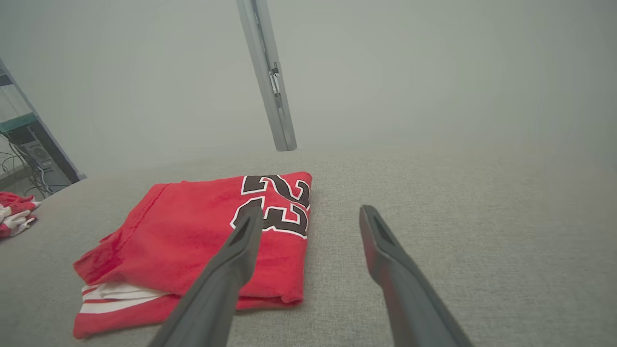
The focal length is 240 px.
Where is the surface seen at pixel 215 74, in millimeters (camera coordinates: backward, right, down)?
(-694, -272, -350)

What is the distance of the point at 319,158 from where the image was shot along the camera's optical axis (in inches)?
15.63

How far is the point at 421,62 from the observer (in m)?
0.585

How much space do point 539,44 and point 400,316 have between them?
0.763 metres

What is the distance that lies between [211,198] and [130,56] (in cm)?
76.1

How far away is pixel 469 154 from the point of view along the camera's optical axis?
1.090 feet

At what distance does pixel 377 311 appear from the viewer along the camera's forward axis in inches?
6.61

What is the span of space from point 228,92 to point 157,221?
0.588m

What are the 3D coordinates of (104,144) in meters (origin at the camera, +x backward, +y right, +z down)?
(-0.916, -0.801, -0.193)

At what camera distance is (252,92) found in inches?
27.79

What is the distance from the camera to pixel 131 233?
0.247 metres

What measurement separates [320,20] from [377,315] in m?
0.664

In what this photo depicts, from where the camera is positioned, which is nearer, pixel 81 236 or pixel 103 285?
pixel 103 285

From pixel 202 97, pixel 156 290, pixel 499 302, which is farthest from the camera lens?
pixel 202 97

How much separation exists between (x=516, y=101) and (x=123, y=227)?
2.754 feet

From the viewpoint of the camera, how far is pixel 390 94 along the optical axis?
64.1 cm

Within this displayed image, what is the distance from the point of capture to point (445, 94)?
2.006 ft

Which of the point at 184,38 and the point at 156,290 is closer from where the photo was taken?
the point at 156,290

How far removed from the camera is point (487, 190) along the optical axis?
10.17 inches

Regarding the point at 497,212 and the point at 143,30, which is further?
the point at 143,30

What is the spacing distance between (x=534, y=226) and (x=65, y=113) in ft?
4.431

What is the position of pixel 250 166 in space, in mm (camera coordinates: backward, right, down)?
(-417, -101, -48)

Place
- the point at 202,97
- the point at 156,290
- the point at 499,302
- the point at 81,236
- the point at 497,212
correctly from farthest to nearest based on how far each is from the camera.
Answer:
the point at 202,97, the point at 81,236, the point at 497,212, the point at 156,290, the point at 499,302
